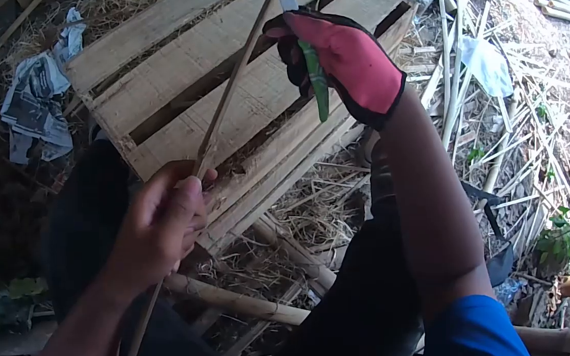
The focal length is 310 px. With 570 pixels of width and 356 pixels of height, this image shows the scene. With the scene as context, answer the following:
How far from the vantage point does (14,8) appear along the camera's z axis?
0.800 m

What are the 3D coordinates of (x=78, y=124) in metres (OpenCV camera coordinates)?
(-0.596, -0.140, 0.758)

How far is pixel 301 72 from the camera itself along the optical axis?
12.44 inches

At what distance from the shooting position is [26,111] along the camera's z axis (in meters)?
0.642

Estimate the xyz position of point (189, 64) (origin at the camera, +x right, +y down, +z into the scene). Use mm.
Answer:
(-139, -167, 423)

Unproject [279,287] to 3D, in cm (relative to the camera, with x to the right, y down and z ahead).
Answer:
(-0.4, 26.8, 73.5)

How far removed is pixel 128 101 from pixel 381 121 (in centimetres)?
33.7

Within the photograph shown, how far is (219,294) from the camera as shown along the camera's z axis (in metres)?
0.637

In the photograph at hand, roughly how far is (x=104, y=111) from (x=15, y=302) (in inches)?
23.28

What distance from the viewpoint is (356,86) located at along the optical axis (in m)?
0.285

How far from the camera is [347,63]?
274 mm

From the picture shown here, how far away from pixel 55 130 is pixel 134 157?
55.8 centimetres

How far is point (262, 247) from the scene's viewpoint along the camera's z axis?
27.29 inches

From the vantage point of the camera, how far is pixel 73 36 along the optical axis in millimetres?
750

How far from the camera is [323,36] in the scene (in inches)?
10.51

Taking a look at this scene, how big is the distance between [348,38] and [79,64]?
0.441m
